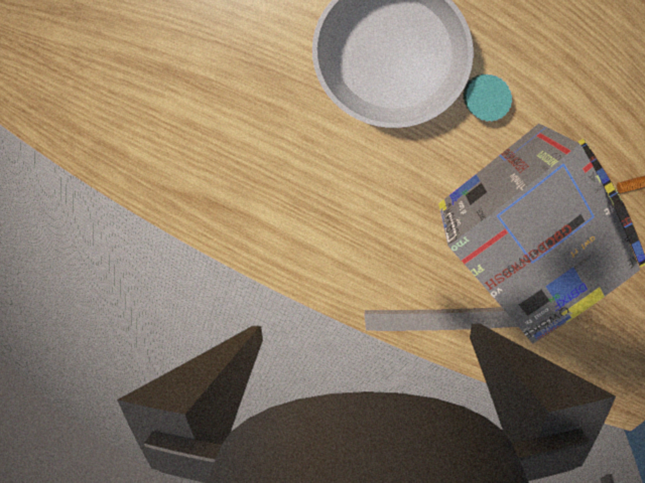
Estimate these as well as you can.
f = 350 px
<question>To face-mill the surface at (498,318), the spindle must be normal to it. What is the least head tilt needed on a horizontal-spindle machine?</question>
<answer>90°</answer>
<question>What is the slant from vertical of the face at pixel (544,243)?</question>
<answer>90°</answer>
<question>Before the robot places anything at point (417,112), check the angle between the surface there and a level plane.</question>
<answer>73°</answer>
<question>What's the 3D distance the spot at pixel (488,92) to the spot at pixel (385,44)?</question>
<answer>0.08 m</answer>
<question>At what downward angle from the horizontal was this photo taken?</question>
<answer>59°</answer>
